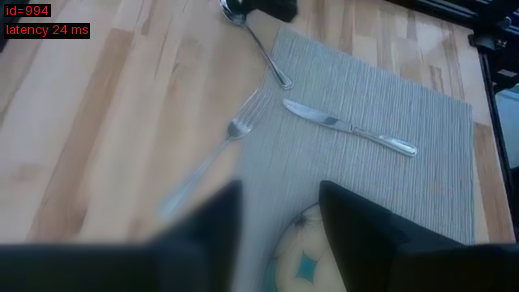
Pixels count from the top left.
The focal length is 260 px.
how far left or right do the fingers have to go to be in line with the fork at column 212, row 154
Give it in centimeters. Looks like 7.1 cm to the left.
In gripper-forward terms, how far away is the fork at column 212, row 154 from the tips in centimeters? About 20.7 cm along the axis.
